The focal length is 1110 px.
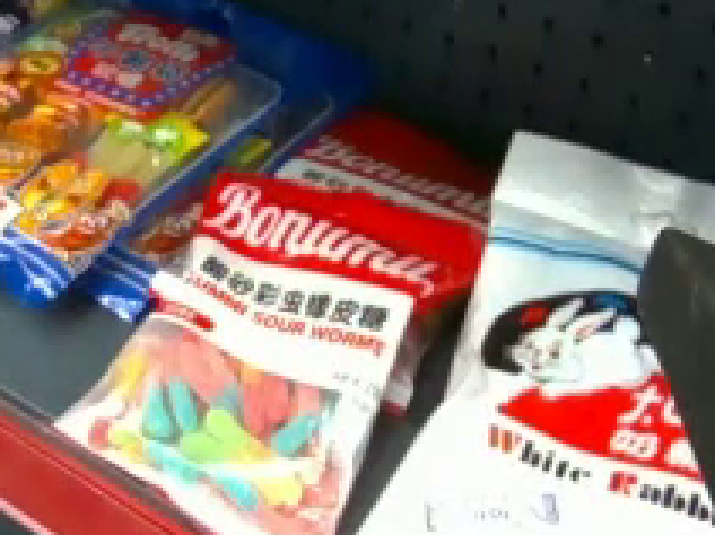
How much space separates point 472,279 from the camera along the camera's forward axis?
486mm

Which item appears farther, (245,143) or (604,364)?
(245,143)

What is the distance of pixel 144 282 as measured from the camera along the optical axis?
510 millimetres

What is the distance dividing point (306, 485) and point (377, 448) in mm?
41

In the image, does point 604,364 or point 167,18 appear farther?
point 167,18

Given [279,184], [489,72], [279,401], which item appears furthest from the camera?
[489,72]

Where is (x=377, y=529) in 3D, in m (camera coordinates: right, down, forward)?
(0.007, 0.099, 0.425)

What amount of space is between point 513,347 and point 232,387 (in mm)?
111

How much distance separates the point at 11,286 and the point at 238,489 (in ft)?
0.459

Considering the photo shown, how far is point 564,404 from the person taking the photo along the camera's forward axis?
444 millimetres

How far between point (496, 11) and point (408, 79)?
0.216ft

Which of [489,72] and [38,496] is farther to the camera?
[489,72]

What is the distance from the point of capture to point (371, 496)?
442 millimetres

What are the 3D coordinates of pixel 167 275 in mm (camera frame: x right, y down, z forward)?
(-83, 4, 489)

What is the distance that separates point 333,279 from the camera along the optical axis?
1.552ft

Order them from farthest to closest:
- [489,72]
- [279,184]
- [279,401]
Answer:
[489,72]
[279,184]
[279,401]

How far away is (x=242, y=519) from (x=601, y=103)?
292mm

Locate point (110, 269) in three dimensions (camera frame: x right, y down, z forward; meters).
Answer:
(-0.114, 0.001, 0.511)

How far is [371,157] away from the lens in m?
0.599

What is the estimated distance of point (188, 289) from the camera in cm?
47.7

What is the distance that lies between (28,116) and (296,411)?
22.6cm

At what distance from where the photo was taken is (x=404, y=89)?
64.0cm

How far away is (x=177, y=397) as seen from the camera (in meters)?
0.453
